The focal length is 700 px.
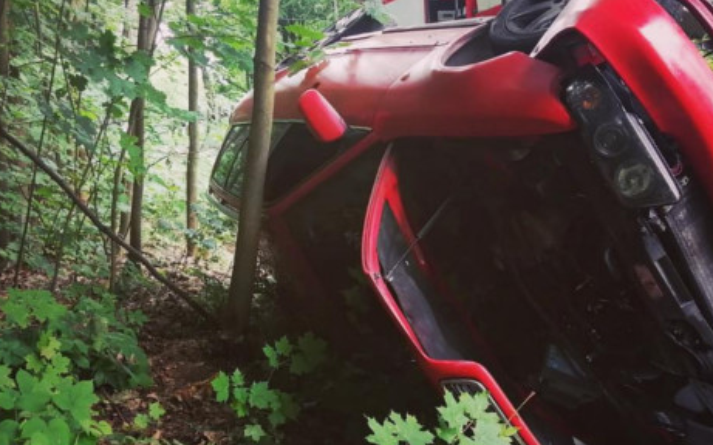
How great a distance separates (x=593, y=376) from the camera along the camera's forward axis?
10.2ft

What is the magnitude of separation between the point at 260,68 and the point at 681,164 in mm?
2086

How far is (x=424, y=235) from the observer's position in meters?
3.13

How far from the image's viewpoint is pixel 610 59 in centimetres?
240

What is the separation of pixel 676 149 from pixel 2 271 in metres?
5.13

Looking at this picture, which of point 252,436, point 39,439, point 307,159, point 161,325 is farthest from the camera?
point 161,325

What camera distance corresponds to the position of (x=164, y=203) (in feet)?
32.7

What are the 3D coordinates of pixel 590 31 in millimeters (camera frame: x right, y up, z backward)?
(819, 670, -2416)

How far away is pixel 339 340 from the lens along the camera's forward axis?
12.0 ft

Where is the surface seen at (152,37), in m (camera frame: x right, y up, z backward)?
(-1.28, 1.17, -4.41)

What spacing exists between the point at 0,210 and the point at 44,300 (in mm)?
2635

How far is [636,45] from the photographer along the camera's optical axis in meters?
2.38

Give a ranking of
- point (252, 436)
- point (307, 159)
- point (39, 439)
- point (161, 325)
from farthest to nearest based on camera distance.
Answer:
point (161, 325)
point (307, 159)
point (252, 436)
point (39, 439)

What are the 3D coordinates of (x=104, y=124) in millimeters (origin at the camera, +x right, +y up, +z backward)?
(-1515, 595, -4247)

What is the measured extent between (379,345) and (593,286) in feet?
3.52

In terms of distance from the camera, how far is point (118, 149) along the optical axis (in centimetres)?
610

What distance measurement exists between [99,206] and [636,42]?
5698mm

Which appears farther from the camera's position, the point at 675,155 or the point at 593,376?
the point at 593,376

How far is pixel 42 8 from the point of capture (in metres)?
4.80

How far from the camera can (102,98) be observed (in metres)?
7.27

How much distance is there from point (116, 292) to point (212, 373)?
1.54 meters

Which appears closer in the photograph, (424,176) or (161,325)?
(424,176)

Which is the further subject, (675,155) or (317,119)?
(317,119)
